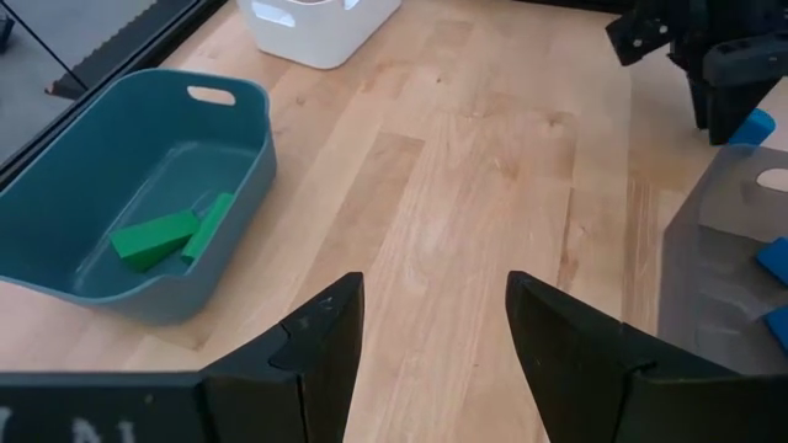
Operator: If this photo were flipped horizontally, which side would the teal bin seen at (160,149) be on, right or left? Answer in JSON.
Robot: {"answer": "right"}
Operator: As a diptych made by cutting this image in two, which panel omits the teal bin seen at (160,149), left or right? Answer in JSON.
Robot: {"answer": "right"}
